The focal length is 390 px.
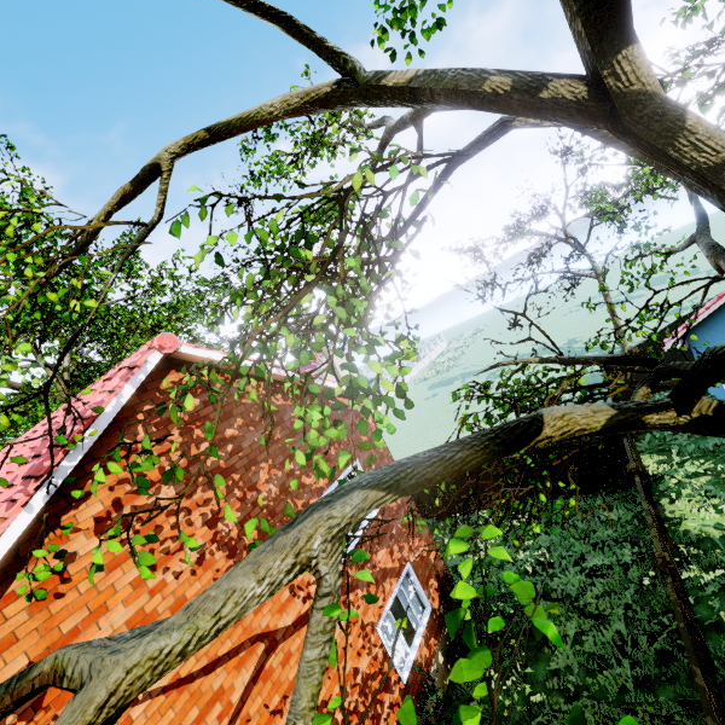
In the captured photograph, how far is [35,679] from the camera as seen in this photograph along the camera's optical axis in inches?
56.6

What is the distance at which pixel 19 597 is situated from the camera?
14.0ft

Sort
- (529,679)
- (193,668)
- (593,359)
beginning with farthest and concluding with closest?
(529,679) > (193,668) > (593,359)

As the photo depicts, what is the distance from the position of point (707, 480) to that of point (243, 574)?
15.1 metres

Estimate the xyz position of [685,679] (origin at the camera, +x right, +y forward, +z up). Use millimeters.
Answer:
(6160, 7361, -6048)

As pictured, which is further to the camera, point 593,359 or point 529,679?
point 529,679

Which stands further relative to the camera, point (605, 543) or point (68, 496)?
point (605, 543)

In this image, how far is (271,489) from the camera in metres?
7.38

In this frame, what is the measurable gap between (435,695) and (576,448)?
737cm

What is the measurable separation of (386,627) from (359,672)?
1.32 m

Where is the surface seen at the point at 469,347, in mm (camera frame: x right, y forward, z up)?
(16156, 58205, 2240)

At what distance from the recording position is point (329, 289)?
3.18 m

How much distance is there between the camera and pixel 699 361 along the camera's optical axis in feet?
7.14

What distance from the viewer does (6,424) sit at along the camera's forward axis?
4.10m

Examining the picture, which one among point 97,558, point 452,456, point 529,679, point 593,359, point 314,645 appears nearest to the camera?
point 314,645

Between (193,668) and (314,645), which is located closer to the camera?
(314,645)

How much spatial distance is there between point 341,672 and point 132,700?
732 cm

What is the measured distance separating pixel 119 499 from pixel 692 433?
21.0 ft

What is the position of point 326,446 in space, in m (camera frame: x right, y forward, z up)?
(-0.83, 9.04, -1.96)

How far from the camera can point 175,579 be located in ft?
18.2

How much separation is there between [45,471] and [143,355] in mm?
2073

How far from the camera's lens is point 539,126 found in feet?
11.9

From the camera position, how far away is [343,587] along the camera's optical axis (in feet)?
26.1
